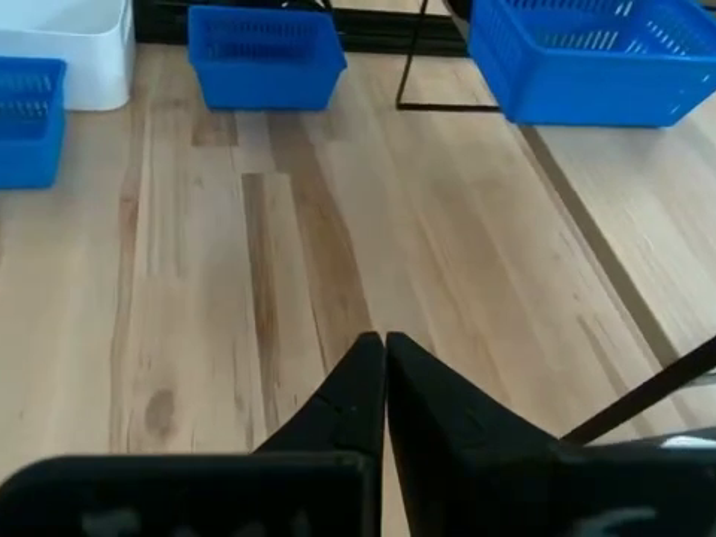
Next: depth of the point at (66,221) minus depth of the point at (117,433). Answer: Roughly 9.1 centimetres farther from the camera.
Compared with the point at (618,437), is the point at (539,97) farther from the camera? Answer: no
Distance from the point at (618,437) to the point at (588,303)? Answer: 12.0 centimetres
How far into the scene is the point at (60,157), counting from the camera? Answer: I'd say 42.6 centimetres.
